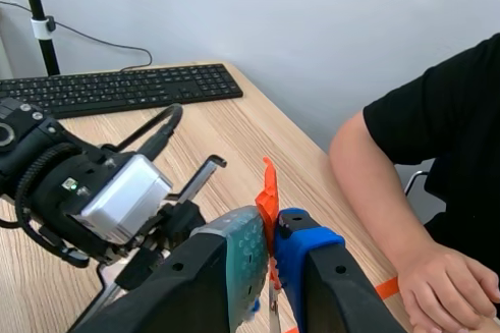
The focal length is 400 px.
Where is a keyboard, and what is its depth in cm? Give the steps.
Position in the image: (110, 88)
Edges: (25, 99), (236, 82)
Size in pixels = sqrt((236 - 25)**2 + (99 - 82)**2) = 212 px
True size ~ 36.2 cm
Depth = focal length * true size / size in pixels = 400 * 36.2 / 212 = 68.3 cm
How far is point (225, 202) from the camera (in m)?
0.571
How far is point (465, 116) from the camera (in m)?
0.560
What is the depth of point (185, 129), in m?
0.680
